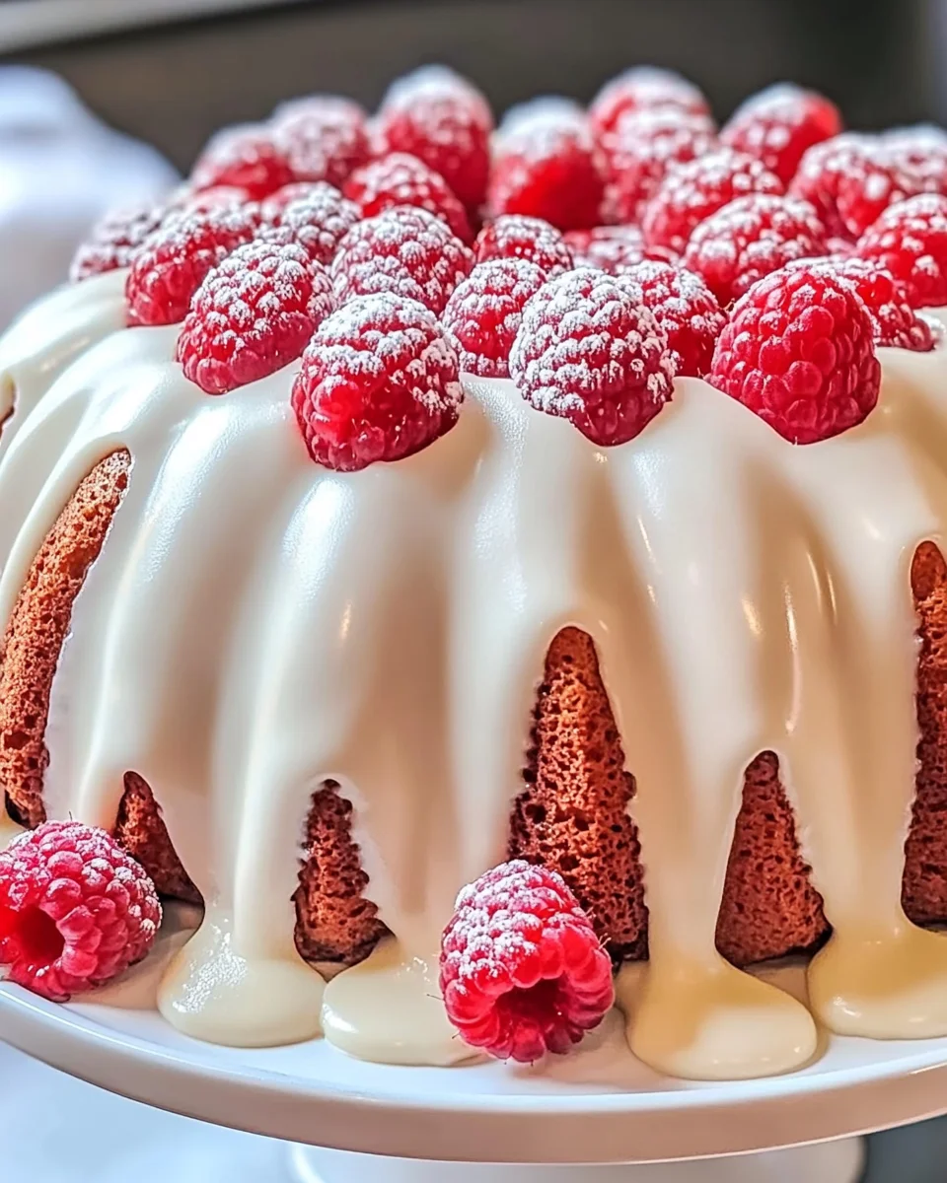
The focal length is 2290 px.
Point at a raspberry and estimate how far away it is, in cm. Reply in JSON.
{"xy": [523, 965], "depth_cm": 27.4}
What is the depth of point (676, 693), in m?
0.29
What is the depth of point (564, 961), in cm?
27.8
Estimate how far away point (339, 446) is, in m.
0.30
